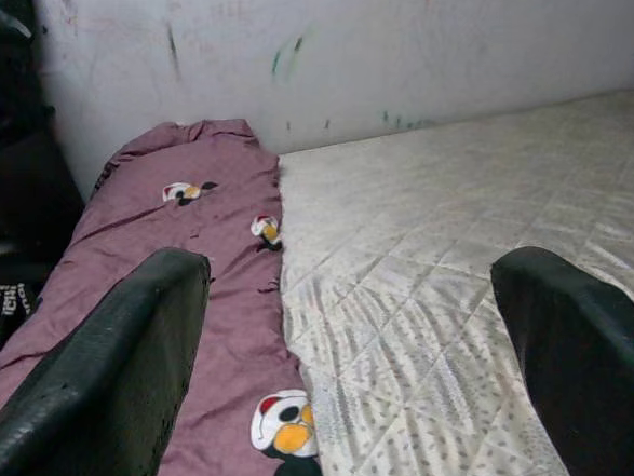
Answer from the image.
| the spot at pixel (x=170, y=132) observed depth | 48.0 in |
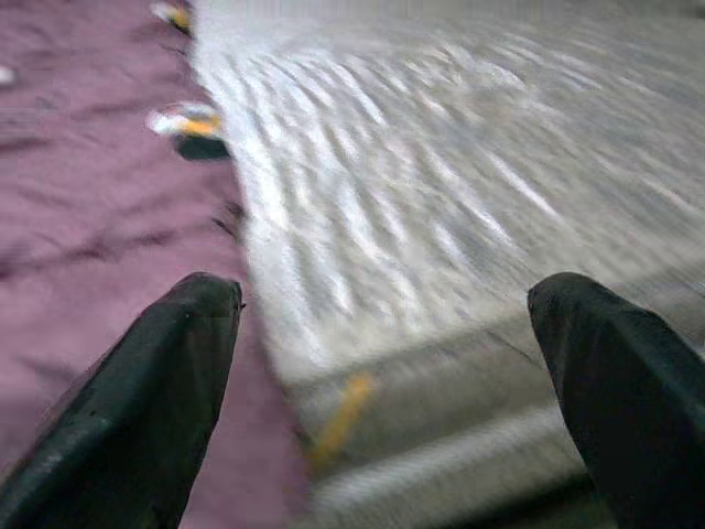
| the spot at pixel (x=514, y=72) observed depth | 24.3 in |
